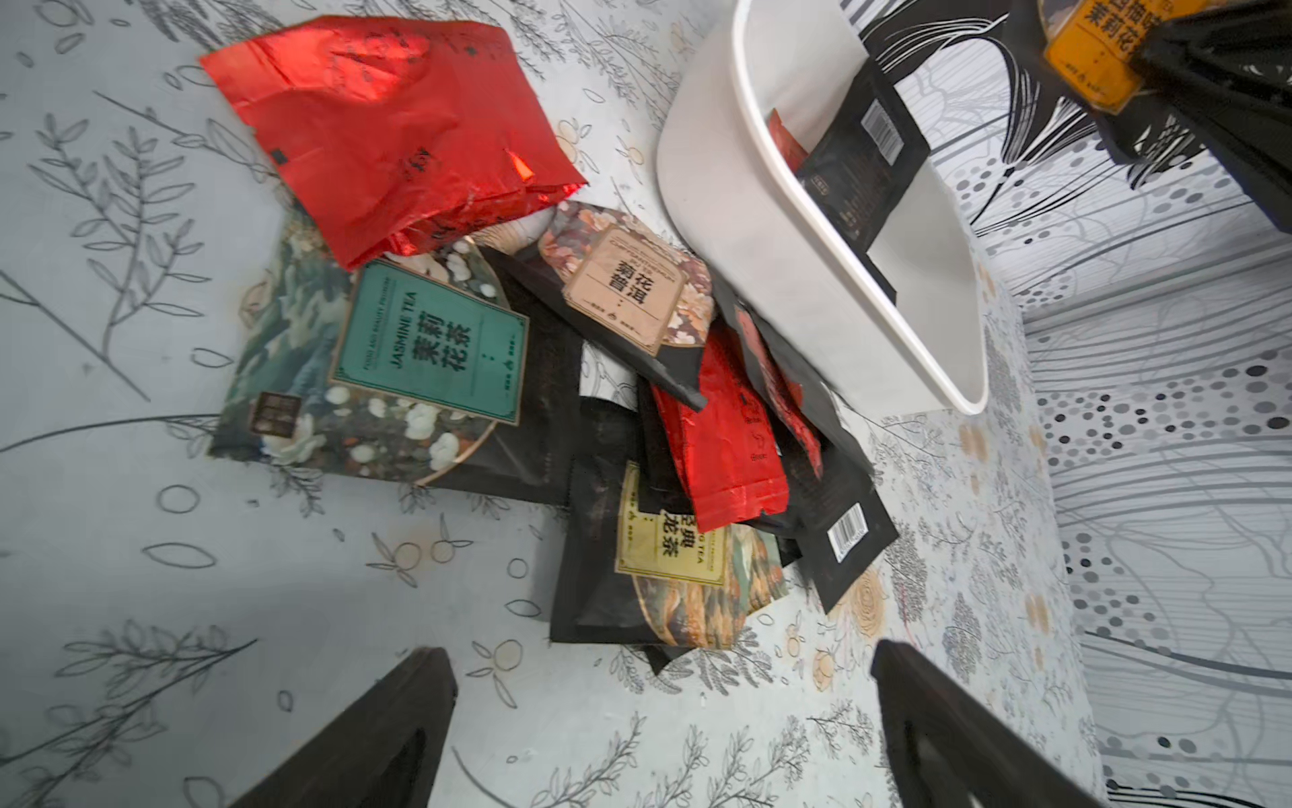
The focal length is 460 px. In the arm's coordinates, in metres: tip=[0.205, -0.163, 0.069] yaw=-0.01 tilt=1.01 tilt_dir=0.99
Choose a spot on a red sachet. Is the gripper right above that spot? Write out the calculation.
Red sachet: at (392, 110)
Going straight down, the gripper lands at: (526, 636)
Gap right in the picture ≈ -0.061 m
Gap up in the picture ≈ 0.130 m
Picture right, in the arm's axes = (cos(yaw), sin(yaw)) = (cos(-0.01), sin(-0.01)) = (1.000, -0.010)
Picture up, in the arm's axes = (-sin(yaw), cos(yaw)) = (0.010, 1.000)
Move = gap right × picture right + gap up × picture up = -0.061 × (1.000, -0.010) + 0.130 × (0.010, 1.000) = (-0.060, 0.131) m
Goal = tip + move = (0.205, -0.163) + (-0.060, 0.131) = (0.145, -0.032) m
Distance to move = √((-0.060)² + 0.131²) = 0.144 m
Lined up (within 0.02 m)? 0.144 ≥ 0.02, so no
